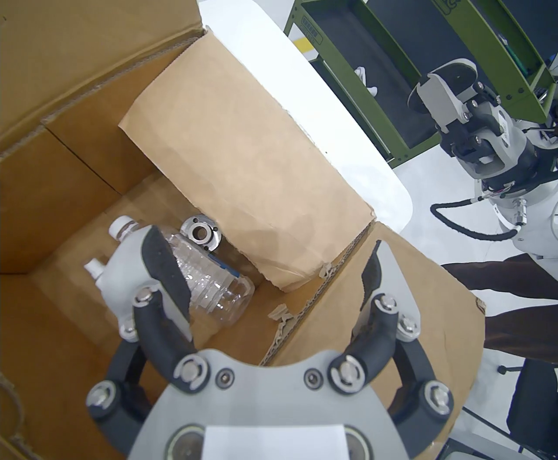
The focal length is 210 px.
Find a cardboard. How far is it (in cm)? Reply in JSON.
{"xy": [235, 153], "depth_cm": 17.9}
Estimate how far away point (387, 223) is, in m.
0.408
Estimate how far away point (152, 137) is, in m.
0.179
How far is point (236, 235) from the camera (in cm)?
18.5
